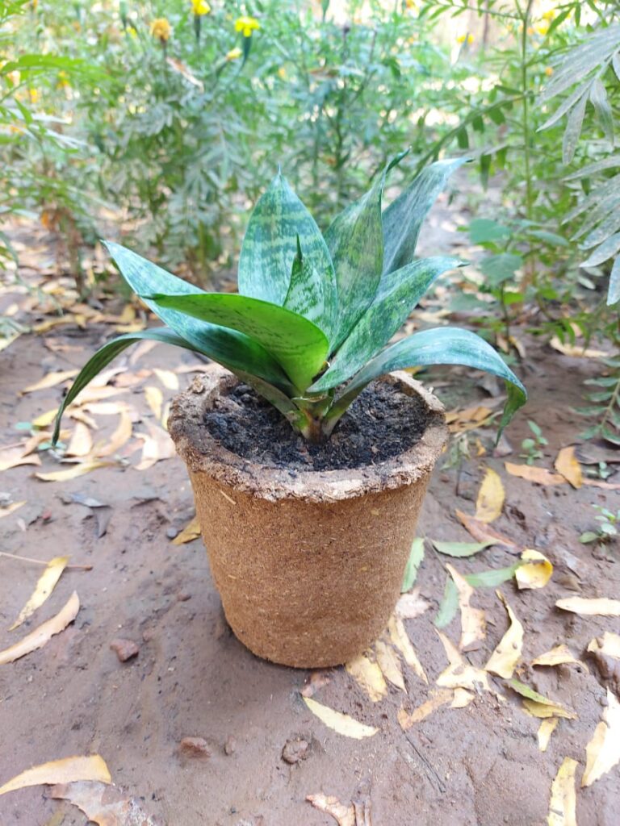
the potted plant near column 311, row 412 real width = 7.8 inches
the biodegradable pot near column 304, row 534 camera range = 11.9 inches
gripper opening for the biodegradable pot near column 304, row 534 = 4.6 inches
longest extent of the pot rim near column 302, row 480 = 4.1 inches
